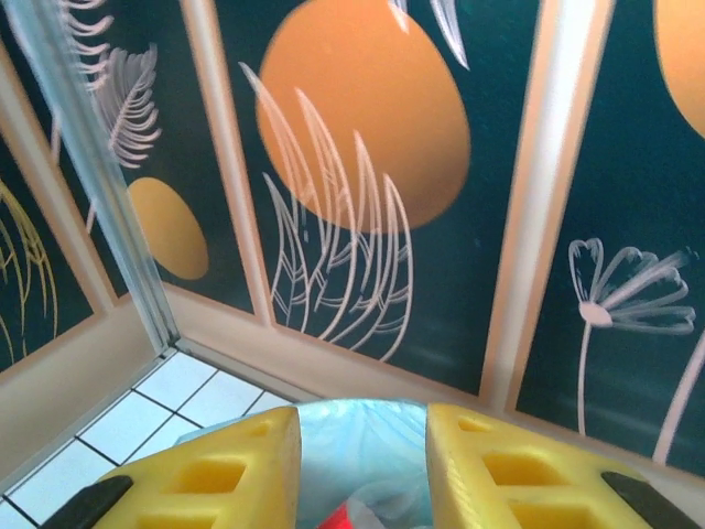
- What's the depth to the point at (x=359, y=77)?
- about 389 mm
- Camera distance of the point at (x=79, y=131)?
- about 607 mm
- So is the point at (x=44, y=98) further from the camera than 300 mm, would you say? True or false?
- true
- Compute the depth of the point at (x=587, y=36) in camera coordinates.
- about 291 mm
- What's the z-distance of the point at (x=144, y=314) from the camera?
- about 787 mm
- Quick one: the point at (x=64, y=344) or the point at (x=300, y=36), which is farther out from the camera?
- the point at (x=64, y=344)
